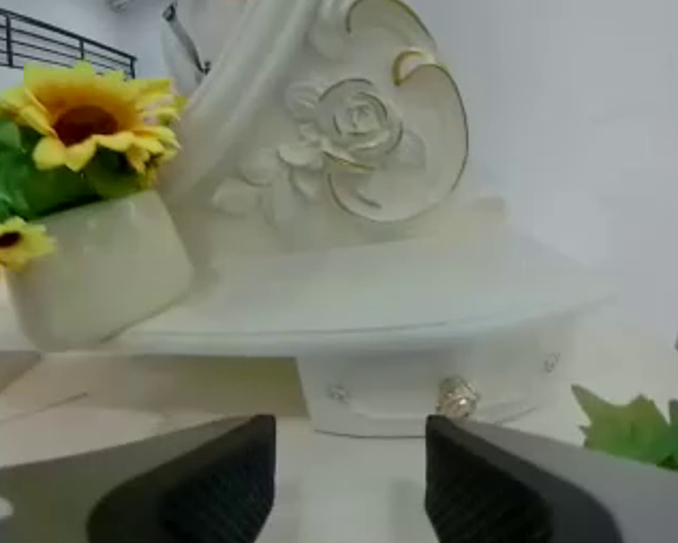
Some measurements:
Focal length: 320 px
How far away from the viewer does point (574, 140) sit?
Answer:
about 24.0 cm
How far away from the viewer does point (193, 189) sit?
Answer:
about 24.8 cm
How far away from the viewer does the drawer at (401, 392) sit?
Answer:
about 17.7 cm
